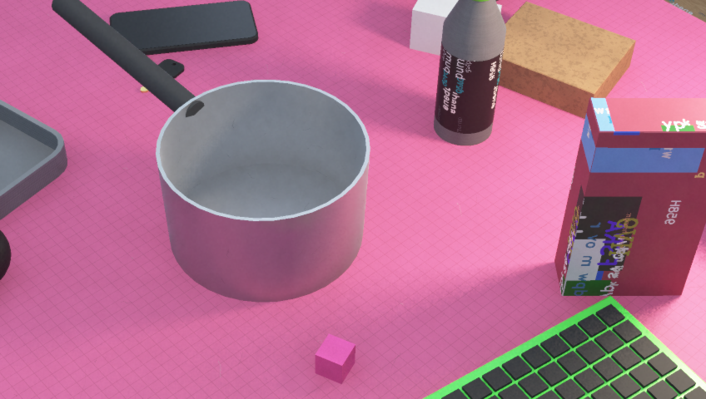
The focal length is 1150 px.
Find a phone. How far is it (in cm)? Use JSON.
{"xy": [187, 27], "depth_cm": 117.5}
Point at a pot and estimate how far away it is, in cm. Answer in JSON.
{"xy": [251, 175], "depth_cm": 102.3}
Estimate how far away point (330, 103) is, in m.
0.96
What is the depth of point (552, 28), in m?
1.15
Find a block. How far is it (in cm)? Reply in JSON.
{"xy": [335, 358], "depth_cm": 85.4}
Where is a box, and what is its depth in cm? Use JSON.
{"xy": [634, 199], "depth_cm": 85.9}
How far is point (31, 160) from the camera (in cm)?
103.1
